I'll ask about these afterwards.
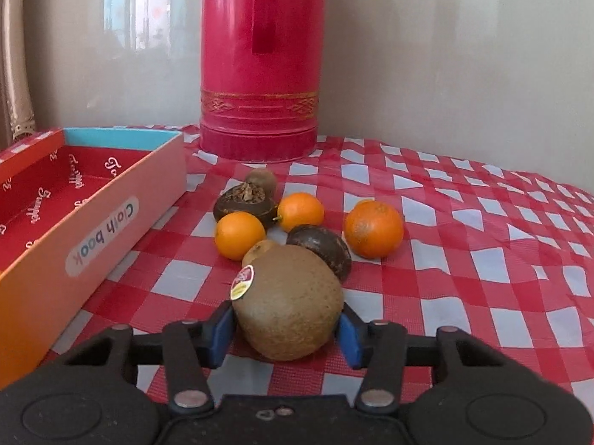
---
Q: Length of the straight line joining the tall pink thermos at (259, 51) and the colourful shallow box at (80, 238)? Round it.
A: 23 cm.
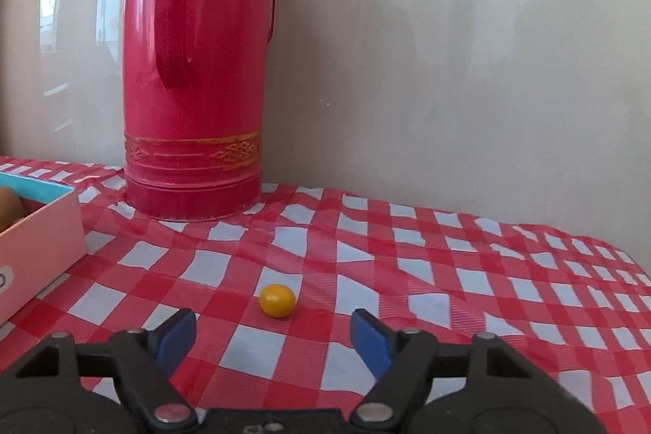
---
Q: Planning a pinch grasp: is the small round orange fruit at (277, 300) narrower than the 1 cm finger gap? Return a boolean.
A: False
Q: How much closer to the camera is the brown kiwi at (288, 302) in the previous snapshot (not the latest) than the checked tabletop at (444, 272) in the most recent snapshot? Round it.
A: 14 cm.
